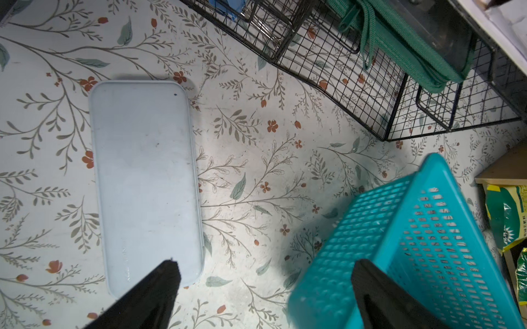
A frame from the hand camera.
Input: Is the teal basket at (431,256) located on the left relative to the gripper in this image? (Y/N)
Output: N
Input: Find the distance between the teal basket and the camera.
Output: 25.7cm
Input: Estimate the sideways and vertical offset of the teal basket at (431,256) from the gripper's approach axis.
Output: right 23.5cm, down 13.7cm
